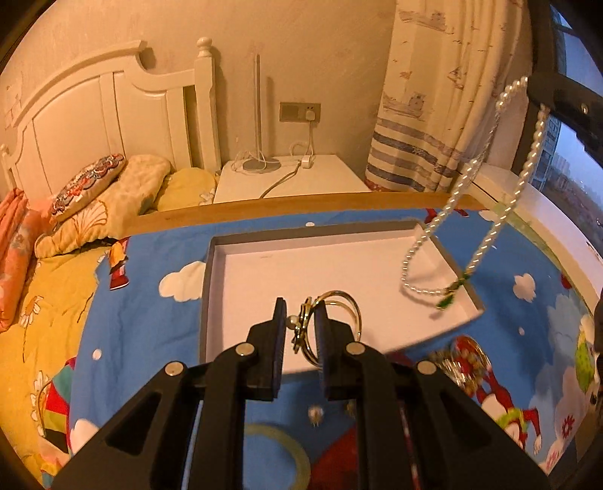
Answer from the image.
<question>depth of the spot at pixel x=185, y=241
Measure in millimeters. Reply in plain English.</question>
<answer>The spot at pixel x=185, y=241 lies at roughly 300mm from the camera.</answer>
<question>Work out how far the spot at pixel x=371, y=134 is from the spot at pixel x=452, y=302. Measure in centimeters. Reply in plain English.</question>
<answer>The vector from the spot at pixel x=371, y=134 to the spot at pixel x=452, y=302 has a length of 98.3cm.</answer>
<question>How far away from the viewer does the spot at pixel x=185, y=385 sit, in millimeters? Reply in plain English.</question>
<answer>The depth of the spot at pixel x=185, y=385 is 62mm.</answer>
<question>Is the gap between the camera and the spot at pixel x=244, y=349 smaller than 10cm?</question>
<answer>yes</answer>
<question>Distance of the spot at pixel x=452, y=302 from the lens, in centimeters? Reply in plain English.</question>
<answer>The estimated depth of the spot at pixel x=452, y=302 from the camera is 23.8cm.</answer>
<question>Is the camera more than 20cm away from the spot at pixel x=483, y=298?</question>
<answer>yes</answer>
